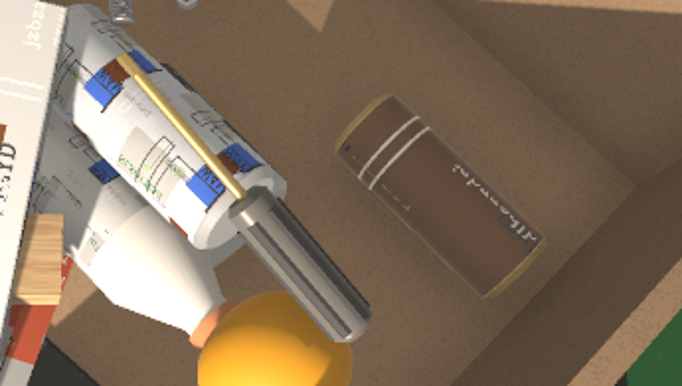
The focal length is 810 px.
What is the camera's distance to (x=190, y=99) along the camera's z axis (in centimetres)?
38.4

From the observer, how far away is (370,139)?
1.590ft

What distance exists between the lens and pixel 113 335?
48.1 cm

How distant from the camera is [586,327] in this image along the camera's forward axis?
1.098ft

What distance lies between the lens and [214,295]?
403 mm

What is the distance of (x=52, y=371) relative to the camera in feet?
1.52

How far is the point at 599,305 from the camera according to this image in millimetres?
347
